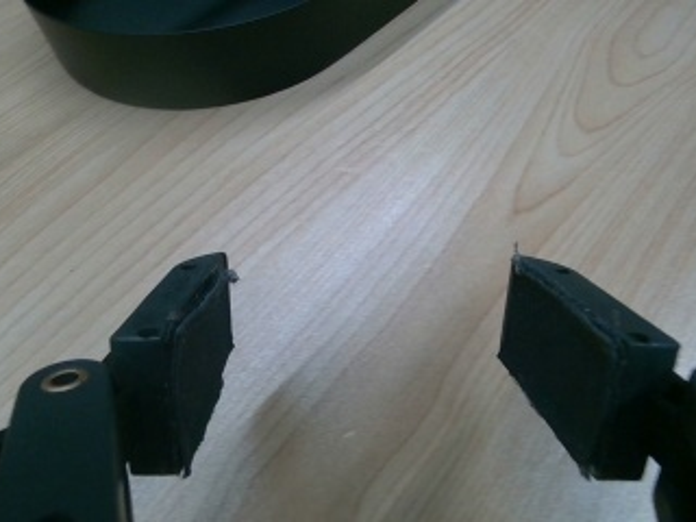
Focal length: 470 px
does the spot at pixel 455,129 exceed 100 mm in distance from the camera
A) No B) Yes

B) Yes

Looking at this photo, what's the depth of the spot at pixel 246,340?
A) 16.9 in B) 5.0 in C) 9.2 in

B) 5.0 in

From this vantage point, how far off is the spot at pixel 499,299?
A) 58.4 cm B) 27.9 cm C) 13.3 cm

C) 13.3 cm

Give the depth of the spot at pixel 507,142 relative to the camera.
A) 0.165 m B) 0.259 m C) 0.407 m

A) 0.165 m

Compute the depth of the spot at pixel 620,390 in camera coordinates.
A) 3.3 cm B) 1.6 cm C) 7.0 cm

C) 7.0 cm

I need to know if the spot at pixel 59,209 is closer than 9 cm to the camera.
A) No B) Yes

A) No

